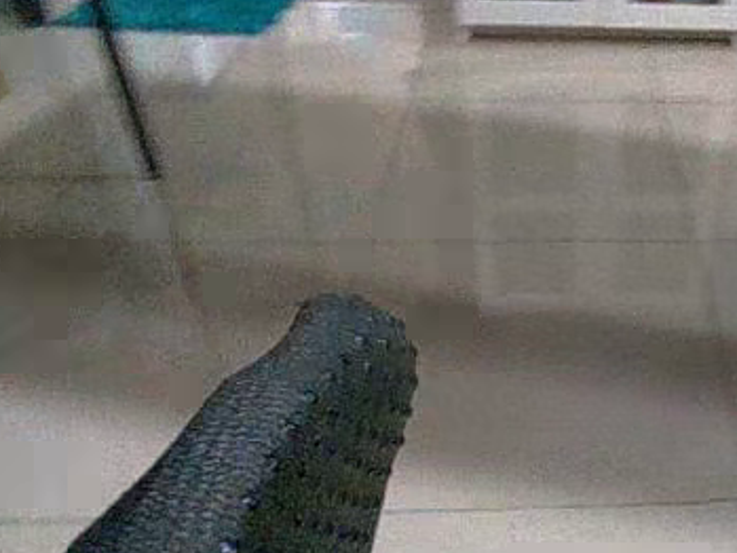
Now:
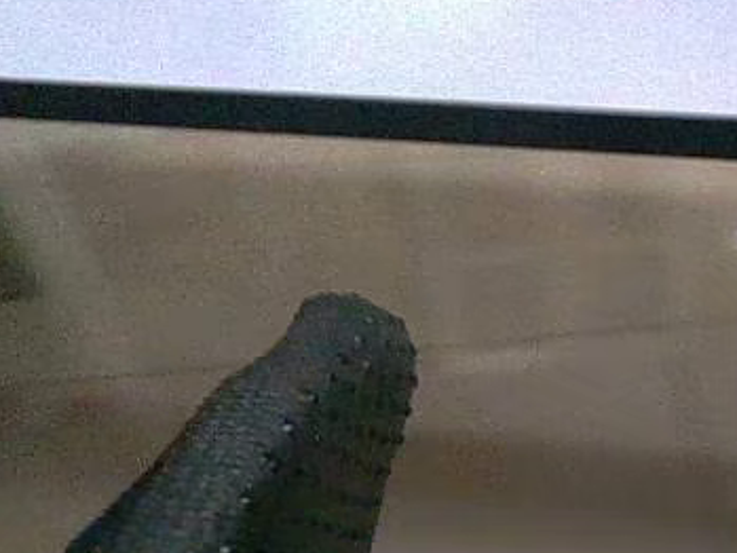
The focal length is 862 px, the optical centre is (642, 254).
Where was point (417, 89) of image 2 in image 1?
out of view
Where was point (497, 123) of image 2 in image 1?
out of view
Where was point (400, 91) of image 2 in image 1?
out of view
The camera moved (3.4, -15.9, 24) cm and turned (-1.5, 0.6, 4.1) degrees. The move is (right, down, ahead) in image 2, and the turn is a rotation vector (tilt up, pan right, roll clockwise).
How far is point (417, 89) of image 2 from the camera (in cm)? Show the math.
In image 1: out of view, so can't triangulate
Estimated depth ≈ 27.3 cm
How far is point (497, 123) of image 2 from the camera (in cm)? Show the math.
In image 1: out of view, so can't triangulate
Estimated depth ≈ 27.1 cm
